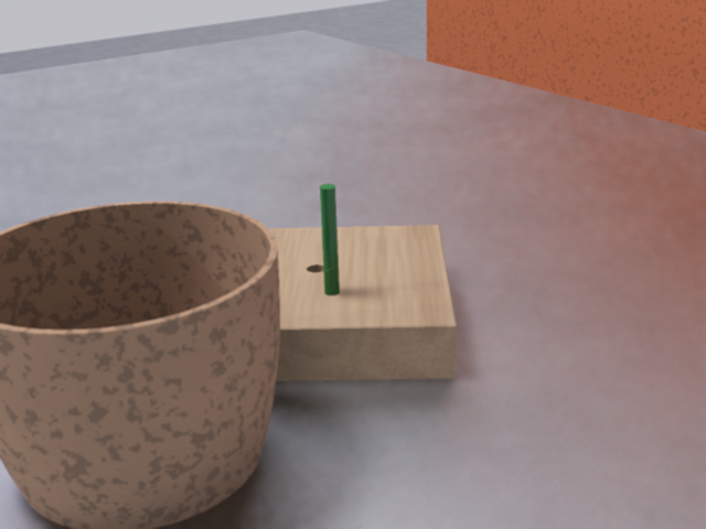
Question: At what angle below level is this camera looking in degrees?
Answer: 24

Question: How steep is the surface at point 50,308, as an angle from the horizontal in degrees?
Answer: 83

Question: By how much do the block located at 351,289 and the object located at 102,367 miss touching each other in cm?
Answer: 0.9

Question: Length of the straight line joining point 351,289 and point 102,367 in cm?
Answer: 14.2

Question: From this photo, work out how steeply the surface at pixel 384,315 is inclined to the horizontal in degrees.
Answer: 0

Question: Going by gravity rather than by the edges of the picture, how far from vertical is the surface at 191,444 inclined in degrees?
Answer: 9

